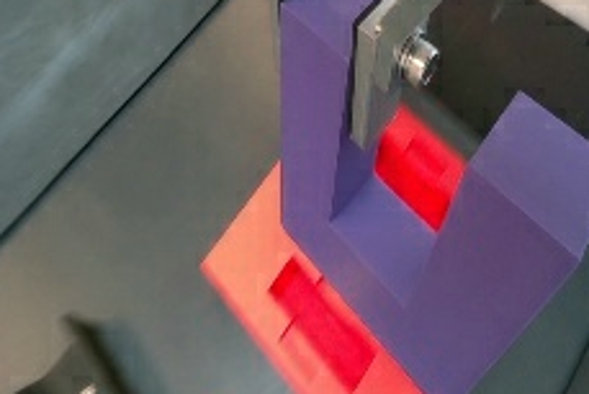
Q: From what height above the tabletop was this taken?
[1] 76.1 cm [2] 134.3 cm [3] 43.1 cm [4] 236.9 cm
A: 3
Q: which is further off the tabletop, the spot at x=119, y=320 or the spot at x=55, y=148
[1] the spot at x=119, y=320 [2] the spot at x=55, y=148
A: 2
